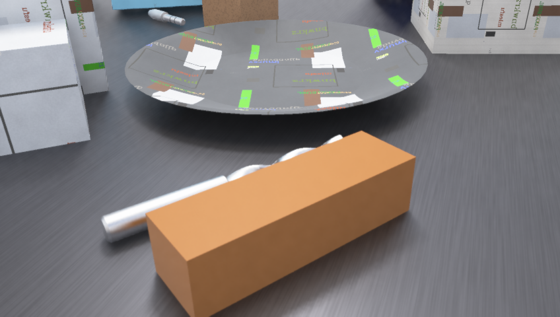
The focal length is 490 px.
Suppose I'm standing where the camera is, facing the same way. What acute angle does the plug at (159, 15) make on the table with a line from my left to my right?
Approximately 46°
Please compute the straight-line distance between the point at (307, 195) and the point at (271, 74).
Approximately 180 mm
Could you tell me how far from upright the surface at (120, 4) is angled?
Approximately 11°
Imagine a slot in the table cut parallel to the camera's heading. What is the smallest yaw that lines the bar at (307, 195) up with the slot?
Approximately 54°
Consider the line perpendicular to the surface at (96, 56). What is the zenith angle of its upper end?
Approximately 74°
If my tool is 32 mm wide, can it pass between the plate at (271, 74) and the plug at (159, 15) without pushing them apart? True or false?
True
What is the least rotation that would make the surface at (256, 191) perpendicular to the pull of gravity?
Approximately 0°
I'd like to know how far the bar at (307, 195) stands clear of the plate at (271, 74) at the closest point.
Approximately 41 mm
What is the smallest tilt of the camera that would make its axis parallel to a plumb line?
Approximately 61°
